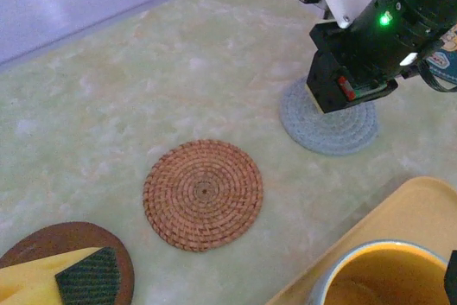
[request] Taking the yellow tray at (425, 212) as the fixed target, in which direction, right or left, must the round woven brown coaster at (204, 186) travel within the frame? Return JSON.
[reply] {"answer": "right"}
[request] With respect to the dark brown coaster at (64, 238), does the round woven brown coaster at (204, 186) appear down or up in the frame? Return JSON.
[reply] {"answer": "up"}
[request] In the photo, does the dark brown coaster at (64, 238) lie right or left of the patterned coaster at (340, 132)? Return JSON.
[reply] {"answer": "left"}
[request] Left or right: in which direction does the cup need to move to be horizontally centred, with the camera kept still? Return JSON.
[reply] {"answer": "left"}
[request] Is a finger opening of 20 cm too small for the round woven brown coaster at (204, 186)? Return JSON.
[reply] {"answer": false}
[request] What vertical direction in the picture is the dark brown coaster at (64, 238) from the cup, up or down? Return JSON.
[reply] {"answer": "up"}
